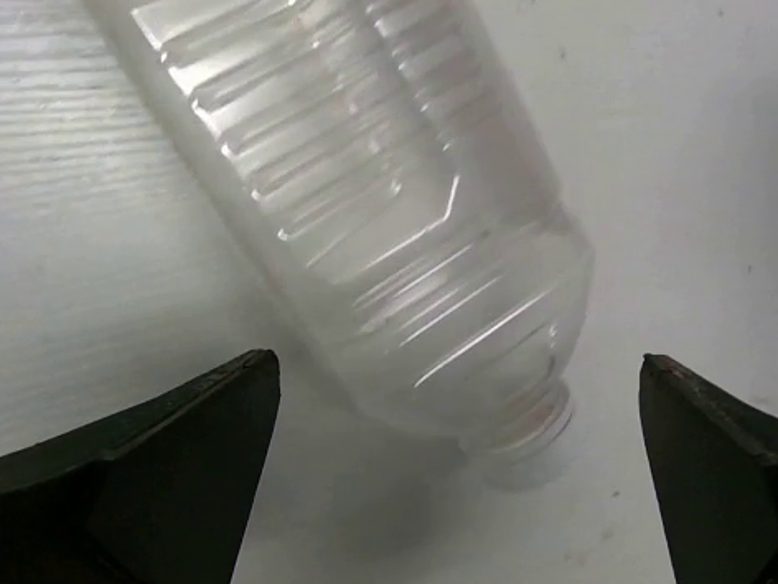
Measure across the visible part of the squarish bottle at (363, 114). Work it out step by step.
Real size ≈ 11.2 cm
Opposite edges: (219, 211), (482, 35)
Apparent size = √((482 − 219)² + (211 − 35)²) = 316 px
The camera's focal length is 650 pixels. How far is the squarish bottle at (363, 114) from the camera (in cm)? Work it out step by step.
Distance from the camera = focal length × real size ÷ apparent size = 650 × 11.2 ÷ 316 = 23.0 cm
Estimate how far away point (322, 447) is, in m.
0.23
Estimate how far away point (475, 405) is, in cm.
25.5
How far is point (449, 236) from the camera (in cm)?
24.2
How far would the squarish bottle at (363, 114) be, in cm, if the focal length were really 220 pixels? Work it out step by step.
Distance from the camera = focal length × real size ÷ apparent size = 220 × 11.2 ÷ 316 = 7.8 cm
